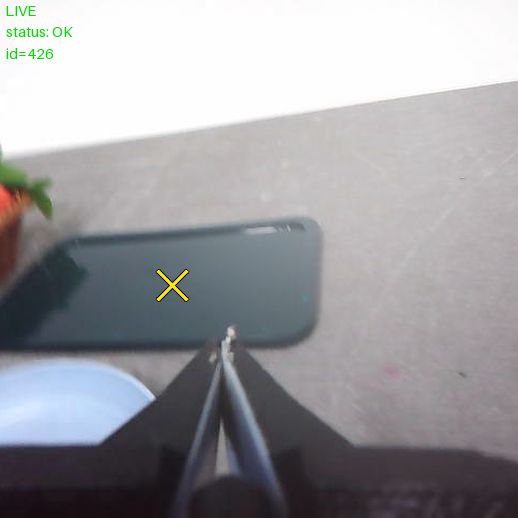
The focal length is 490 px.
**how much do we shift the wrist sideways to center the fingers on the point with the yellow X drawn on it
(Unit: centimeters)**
left: 4.1 centimetres

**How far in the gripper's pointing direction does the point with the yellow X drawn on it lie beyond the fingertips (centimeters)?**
25.6 centimetres

